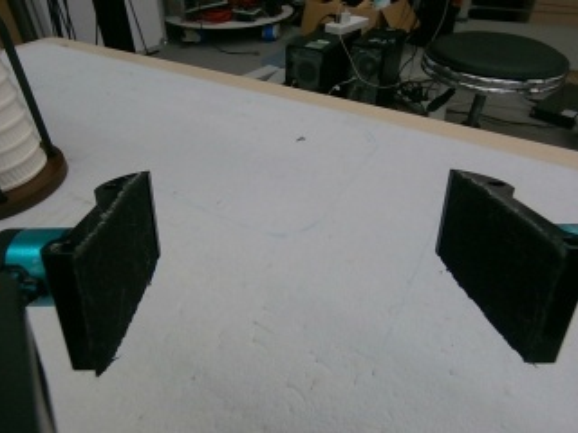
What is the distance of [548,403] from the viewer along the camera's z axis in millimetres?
186

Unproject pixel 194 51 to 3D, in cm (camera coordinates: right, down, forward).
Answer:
(-66.3, -115.3, 269.6)

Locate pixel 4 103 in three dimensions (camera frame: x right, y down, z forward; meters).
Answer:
(-0.200, -0.079, 0.263)

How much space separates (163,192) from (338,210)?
13.7cm

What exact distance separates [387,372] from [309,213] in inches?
4.96

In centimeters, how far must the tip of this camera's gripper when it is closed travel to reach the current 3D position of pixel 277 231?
15.9

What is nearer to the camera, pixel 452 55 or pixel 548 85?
pixel 548 85

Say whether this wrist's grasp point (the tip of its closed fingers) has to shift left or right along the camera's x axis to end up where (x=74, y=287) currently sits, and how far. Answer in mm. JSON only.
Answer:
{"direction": "left", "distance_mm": 41}

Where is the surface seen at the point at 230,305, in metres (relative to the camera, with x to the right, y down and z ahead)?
(-0.034, 0.051, 0.222)

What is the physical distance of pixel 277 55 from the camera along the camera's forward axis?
2.63 metres

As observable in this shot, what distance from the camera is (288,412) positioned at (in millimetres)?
178

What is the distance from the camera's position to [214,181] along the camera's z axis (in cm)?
31.7

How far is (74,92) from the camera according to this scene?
1.507 ft

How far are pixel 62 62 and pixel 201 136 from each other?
0.33 meters

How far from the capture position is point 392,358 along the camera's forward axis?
0.20 meters

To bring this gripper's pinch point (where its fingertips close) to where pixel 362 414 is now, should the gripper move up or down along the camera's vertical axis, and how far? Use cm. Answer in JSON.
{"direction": "down", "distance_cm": 8.3}

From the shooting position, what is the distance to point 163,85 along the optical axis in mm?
477

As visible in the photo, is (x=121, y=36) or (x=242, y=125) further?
(x=121, y=36)

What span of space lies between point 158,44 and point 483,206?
268.0 centimetres

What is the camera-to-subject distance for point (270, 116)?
1.343ft

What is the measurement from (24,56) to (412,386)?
672 millimetres

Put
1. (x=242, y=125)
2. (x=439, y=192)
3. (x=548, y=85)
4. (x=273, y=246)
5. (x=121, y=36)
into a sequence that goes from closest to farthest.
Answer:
(x=273, y=246) < (x=439, y=192) < (x=242, y=125) < (x=548, y=85) < (x=121, y=36)

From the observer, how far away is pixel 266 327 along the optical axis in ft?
0.70

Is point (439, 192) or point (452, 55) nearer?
point (439, 192)

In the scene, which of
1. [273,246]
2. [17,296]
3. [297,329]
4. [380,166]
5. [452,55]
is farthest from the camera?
[452,55]

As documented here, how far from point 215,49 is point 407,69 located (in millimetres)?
1298

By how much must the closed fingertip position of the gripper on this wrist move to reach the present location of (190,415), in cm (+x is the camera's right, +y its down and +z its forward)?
(-4.7, 8.4, 6.2)
